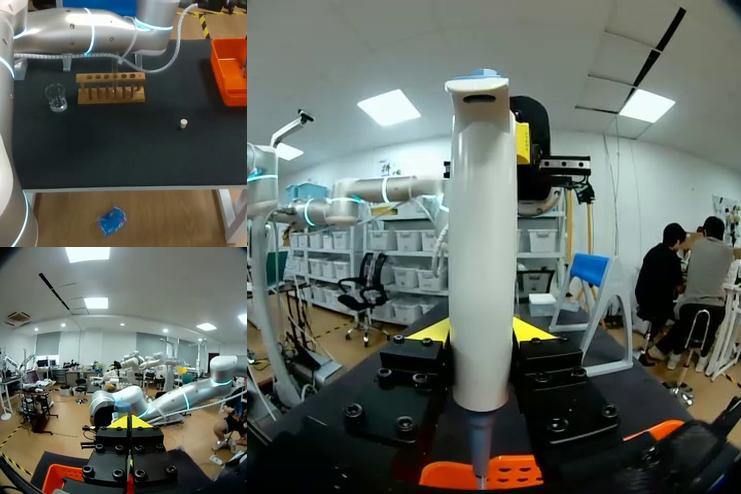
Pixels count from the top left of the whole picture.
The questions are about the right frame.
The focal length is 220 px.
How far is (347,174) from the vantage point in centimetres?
297.1

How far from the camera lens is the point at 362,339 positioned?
1895 mm

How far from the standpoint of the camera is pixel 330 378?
2.535 feet

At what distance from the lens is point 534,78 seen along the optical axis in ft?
5.247

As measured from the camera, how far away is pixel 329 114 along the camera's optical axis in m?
1.725

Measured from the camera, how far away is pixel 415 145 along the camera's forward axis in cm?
283.8

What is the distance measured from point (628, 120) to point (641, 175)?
0.834 meters

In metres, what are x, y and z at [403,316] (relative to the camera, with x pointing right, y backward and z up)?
(-1.027, -2.264, -0.808)

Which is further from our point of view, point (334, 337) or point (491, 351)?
point (334, 337)

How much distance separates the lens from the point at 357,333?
201.4 cm

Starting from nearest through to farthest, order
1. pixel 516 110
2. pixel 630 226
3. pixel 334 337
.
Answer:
1. pixel 516 110
2. pixel 334 337
3. pixel 630 226

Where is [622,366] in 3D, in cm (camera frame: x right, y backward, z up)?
(30.3, -38.3, -27.6)

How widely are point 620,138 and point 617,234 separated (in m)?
1.466

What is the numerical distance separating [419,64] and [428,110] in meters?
0.825

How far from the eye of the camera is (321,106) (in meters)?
1.530

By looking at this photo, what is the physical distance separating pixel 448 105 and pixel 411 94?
0.459 m

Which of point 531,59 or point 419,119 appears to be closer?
point 531,59
